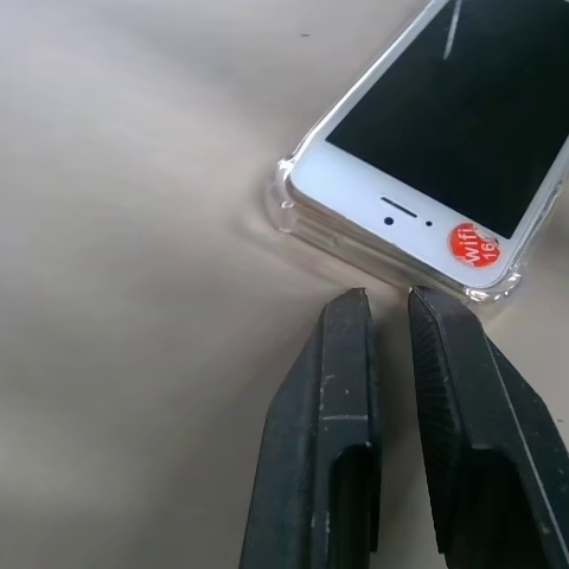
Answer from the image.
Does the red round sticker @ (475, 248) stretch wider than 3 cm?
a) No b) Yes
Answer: a
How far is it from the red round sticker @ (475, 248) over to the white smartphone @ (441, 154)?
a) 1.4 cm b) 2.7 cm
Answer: b
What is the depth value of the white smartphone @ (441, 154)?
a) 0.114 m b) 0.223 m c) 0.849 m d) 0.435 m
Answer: a
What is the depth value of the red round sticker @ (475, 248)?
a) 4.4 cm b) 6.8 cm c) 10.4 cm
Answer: c
